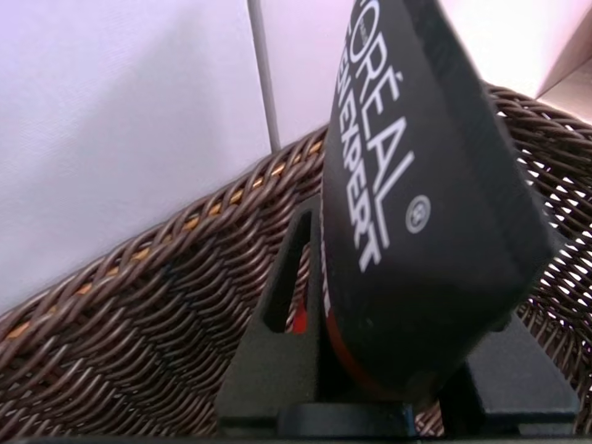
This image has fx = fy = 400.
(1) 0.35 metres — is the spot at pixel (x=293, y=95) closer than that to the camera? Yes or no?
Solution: Yes.
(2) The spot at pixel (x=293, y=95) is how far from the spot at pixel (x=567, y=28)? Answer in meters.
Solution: It's about 0.288 metres.
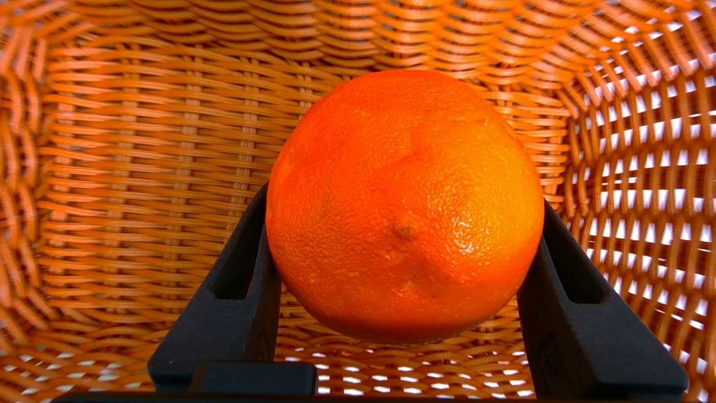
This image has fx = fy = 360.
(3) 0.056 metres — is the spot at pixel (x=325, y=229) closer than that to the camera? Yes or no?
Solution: No.
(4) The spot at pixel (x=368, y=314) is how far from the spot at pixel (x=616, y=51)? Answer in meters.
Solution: It's about 0.156 metres.
